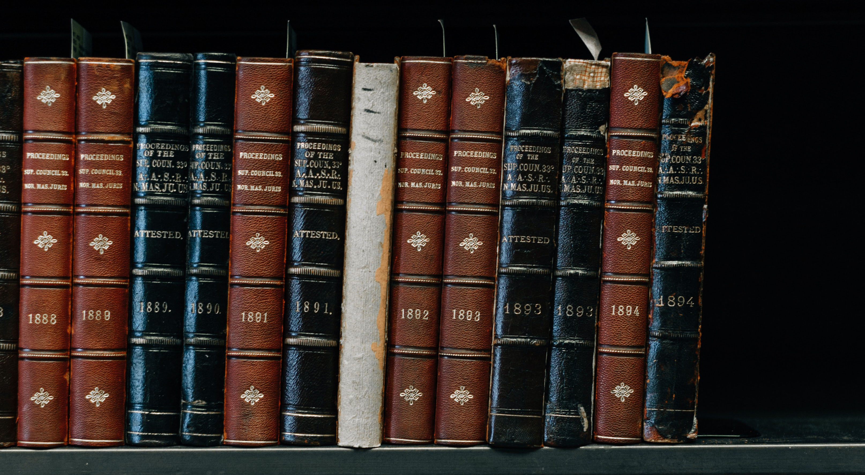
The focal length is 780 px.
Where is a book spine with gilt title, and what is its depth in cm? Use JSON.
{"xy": [625, 247], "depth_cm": 47.4}
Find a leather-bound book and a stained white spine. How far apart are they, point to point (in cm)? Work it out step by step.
Leather-bound book: pixel (315, 247), depth: about 46.8 cm
Stained white spine: pixel (368, 255), depth: about 46.6 cm
Gap across the image: about 3.2 cm
Depth gap = 46.8 - 46.6 = 0.2 cm
Total distance = sqrt(gap across the image^2 + depth gap^2) = sqrt(3.2^2 + 0.2^2) = 3.2 cm
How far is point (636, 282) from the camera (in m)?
0.476
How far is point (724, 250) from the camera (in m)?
0.630
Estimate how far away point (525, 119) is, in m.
0.471
